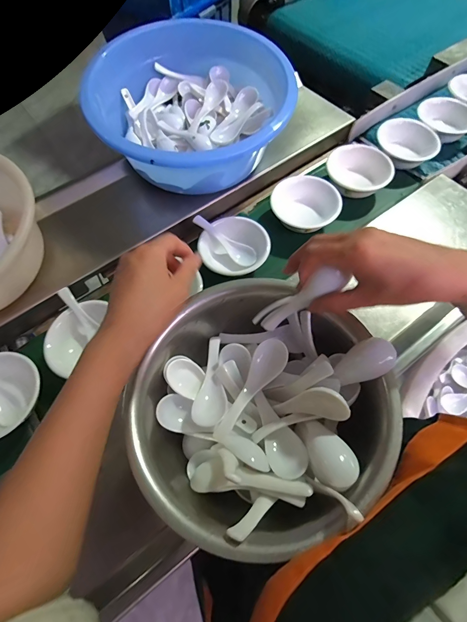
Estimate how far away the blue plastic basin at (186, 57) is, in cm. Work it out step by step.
Opposite edges: (78, 101), (297, 101)
True size ≈ 37.2 cm
Size in pixels = 297 - 78 = 219 px
Focal length ≈ 310 px
Depth = focal length · true size / size in pixels = 310 · 37.2 / 219 = 52.7 cm
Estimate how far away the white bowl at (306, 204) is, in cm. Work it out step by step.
Opposite edges: (269, 204), (342, 204)
True size ≈ 12.6 cm
Size in pixels = 342 - 269 = 73 px
Depth = focal length · true size / size in pixels = 310 · 12.6 / 73 = 53.5 cm
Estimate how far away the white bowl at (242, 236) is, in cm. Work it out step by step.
Opposite edges: (196, 246), (270, 246)
True size ≈ 12.1 cm
Size in pixels = 270 - 196 = 74 px
Depth = focal length · true size / size in pixels = 310 · 12.1 / 74 = 50.7 cm
